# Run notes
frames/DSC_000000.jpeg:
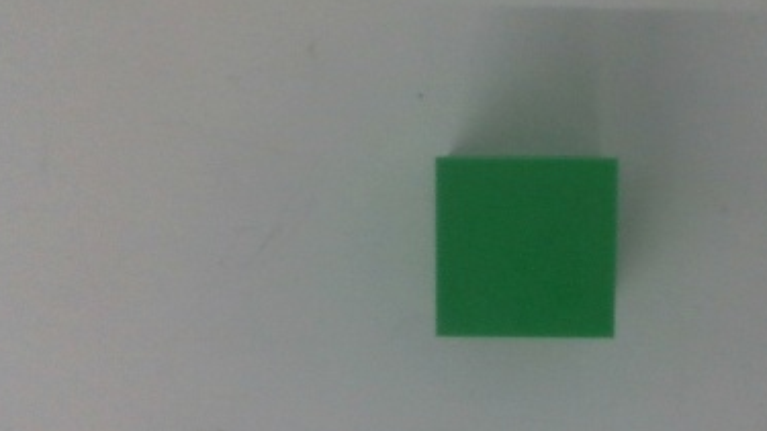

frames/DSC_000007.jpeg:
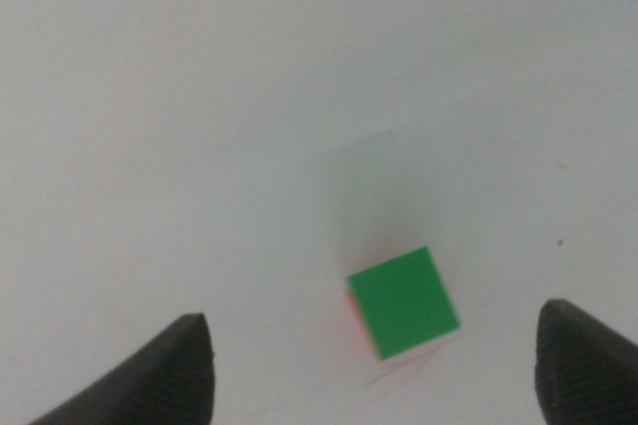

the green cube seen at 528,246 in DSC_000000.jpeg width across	4.8 cm
